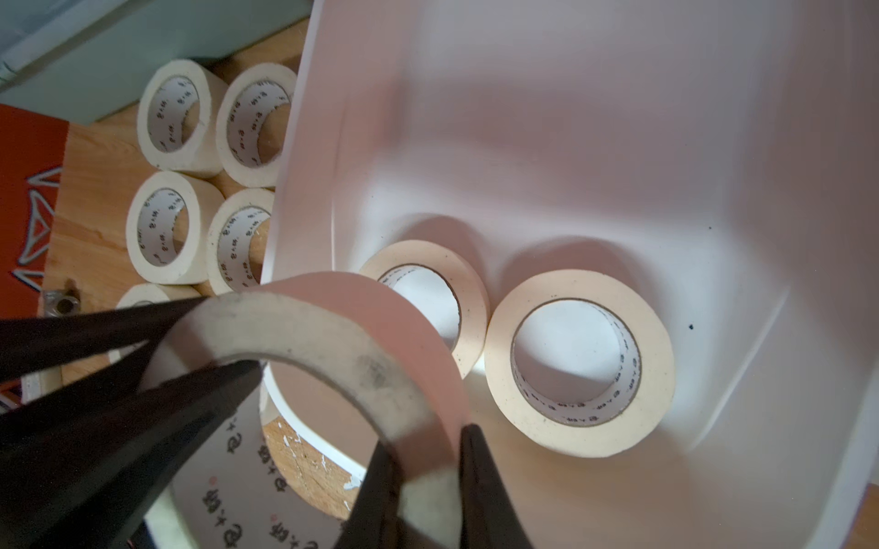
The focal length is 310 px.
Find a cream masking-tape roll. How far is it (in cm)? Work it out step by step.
Location: (181, 84)
Opposite edges: (178, 170), (184, 59)
Apparent span = sqrt((184 - 178)^2 + (170 - 59)^2) = 111 px
Real span ≈ 12.1 cm
Depth = focal length * real span / apparent span = 310 * 12.1 / 111 = 33.8 cm
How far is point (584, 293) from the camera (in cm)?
20.8
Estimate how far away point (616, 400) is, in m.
0.210
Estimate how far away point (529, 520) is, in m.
0.241
